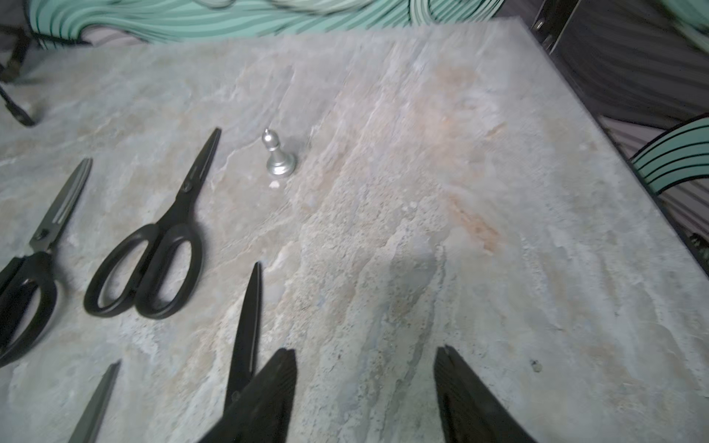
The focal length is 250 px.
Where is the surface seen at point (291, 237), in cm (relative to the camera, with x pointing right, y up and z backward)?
(-5.5, -1.4, -19.8)

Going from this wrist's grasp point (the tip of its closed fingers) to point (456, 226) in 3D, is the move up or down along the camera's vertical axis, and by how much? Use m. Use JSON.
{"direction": "up", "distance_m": 0.045}

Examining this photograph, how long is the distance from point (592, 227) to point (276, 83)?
340 mm

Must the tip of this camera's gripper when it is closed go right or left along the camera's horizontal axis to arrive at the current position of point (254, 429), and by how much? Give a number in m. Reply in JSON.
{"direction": "left", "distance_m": 0.030}

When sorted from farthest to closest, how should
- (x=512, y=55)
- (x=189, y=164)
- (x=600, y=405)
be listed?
(x=512, y=55), (x=189, y=164), (x=600, y=405)

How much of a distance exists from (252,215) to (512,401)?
214mm

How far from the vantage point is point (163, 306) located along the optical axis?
17.3 centimetres

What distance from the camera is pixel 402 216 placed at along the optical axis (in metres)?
0.206

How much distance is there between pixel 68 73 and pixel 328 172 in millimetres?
386

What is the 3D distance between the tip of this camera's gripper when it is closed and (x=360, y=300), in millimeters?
80

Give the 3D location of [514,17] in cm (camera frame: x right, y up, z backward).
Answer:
(22.2, 27.1, -35.8)

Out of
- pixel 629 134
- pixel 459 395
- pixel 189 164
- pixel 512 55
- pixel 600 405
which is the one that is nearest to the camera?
pixel 459 395

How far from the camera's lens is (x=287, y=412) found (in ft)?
0.320

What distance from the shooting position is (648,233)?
0.196 metres

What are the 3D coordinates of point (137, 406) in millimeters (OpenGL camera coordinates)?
(-132, -103, -146)

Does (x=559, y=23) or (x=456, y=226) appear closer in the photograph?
(x=456, y=226)

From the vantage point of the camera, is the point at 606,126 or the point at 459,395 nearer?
the point at 459,395

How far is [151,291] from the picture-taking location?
171mm

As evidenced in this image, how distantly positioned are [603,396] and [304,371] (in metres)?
0.178

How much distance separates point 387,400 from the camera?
5.71 inches

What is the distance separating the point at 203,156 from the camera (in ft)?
0.771

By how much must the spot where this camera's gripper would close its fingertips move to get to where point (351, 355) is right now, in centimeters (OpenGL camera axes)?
(-0.6, -3.1, -6.4)

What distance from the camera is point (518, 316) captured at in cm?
16.9

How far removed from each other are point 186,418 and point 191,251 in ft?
0.333

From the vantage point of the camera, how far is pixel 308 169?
23.0 cm

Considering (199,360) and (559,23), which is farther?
(559,23)

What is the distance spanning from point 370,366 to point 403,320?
0.034m
